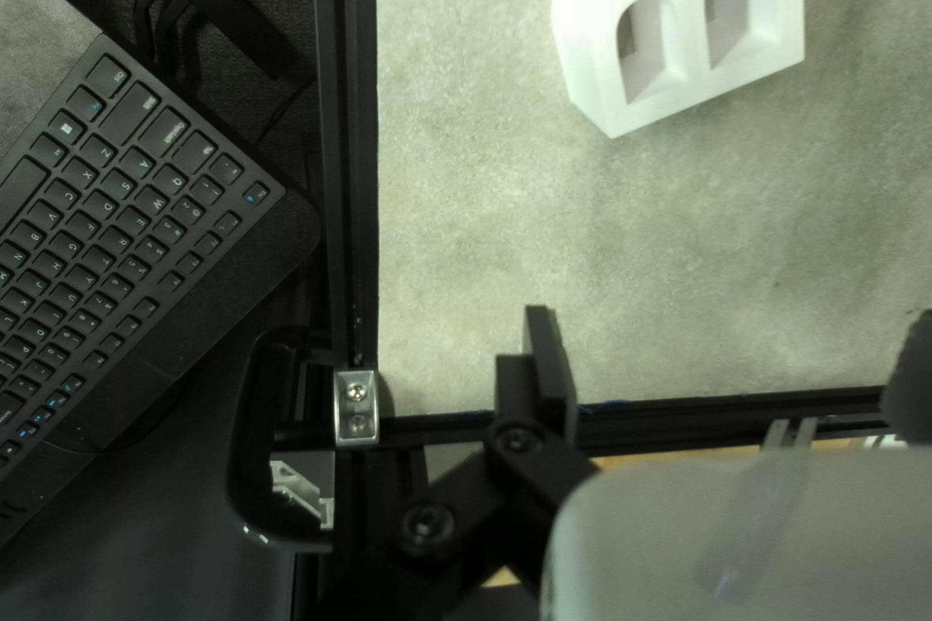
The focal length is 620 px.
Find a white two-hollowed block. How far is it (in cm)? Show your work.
Location: (655, 54)
Edges: (562, 69), (782, 69)
Size in pixels = 782 − 562 = 220 px
Real size ≈ 6.8 cm
Depth = focal length × real size ÷ size in pixels = 620 × 6.8 ÷ 220 = 19.2 cm
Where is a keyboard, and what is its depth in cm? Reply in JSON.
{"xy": [126, 195], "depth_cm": 37.7}
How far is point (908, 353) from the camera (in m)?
0.145
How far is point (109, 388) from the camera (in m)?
0.463
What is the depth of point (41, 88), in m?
0.352
